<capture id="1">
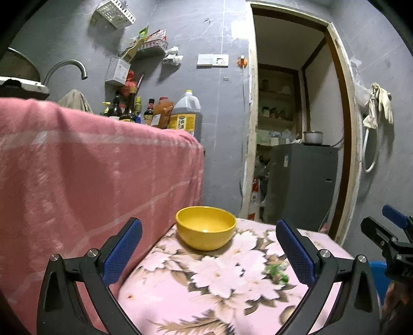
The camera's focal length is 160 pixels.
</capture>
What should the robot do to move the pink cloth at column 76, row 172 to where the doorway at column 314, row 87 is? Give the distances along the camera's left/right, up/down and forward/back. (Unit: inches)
right 55.0 in, then up 40.3 in, then forward 49.1 in

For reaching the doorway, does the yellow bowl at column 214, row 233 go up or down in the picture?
up

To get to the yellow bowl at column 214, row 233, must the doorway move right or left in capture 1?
left

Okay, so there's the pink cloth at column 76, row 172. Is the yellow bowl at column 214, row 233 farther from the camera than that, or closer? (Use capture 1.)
farther

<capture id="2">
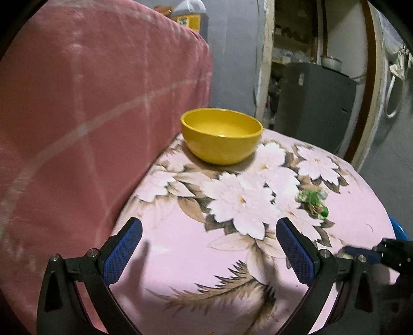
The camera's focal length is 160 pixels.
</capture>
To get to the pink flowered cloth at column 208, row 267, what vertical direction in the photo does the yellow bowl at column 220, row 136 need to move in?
down

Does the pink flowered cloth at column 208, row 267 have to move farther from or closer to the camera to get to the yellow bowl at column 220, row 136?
farther

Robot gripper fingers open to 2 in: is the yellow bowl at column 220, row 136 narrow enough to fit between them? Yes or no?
no

